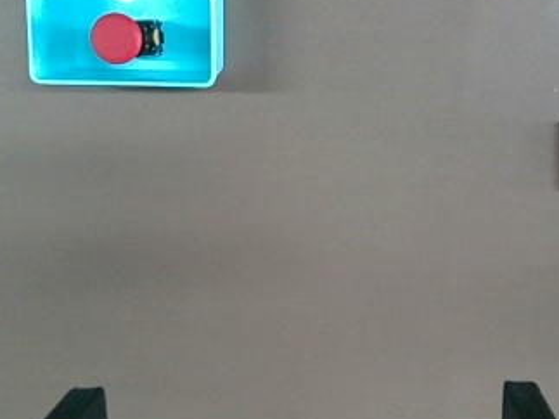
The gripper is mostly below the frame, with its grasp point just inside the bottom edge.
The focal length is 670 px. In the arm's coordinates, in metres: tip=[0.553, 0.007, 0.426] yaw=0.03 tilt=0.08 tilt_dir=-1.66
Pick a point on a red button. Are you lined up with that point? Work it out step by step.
Red button: pixel (116, 35)
Going straight down, the gripper lands at: (344, 138)
Gap right in the image: about -0.167 m
Gap up in the image: about 0.093 m
Image right, in the arm's axes = (cos(yaw), sin(yaw)) = (cos(0.03), sin(0.03)) = (1.000, 0.030)
Image up, in the arm's axes = (-sin(yaw), cos(yaw)) = (-0.030, 1.000)
Move = gap right * image right + gap up * image up = -0.167 * (1.000, 0.030) + 0.093 * (-0.030, 1.000) = (-0.170, 0.088) m
Goal = tip + move = (0.553, 0.007) + (-0.170, 0.088) = (0.383, 0.095) m
Distance to move = sqrt((-0.170)^2 + 0.088^2) = 0.191 m
Lined up (within 0.02 m)? 0.191 >= 0.02, so no
